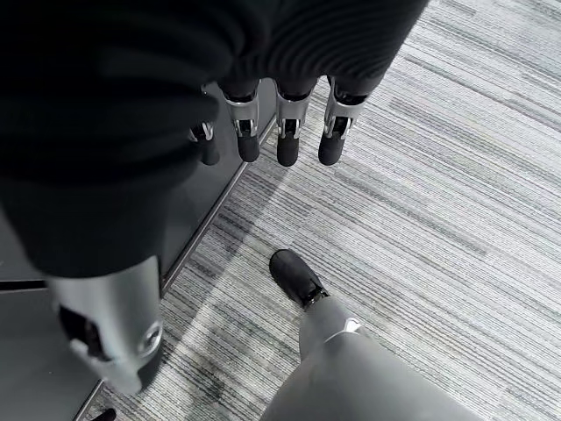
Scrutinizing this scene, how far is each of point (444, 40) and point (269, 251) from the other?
64.7cm

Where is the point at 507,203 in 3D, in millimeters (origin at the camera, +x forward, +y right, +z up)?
(563, 489, 44)

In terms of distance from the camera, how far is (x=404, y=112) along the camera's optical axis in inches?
24.40

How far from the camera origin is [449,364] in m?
0.513

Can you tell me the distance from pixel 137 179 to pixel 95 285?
3.0 centimetres

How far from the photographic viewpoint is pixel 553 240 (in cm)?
54.2

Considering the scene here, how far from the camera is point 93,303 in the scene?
7.2 cm

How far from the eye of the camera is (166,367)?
547 mm

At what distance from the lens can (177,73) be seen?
0.054m

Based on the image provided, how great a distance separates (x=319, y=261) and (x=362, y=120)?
1.093 ft

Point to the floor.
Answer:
[455,175]

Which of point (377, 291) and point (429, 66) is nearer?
point (377, 291)

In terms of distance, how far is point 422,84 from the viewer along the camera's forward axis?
63.1 centimetres

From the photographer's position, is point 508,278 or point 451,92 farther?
point 451,92

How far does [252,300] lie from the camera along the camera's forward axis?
561 millimetres

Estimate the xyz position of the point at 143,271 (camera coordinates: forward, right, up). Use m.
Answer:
(0.078, -0.034, -0.013)

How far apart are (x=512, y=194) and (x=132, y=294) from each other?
2.405ft

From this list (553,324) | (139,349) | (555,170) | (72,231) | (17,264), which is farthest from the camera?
(555,170)
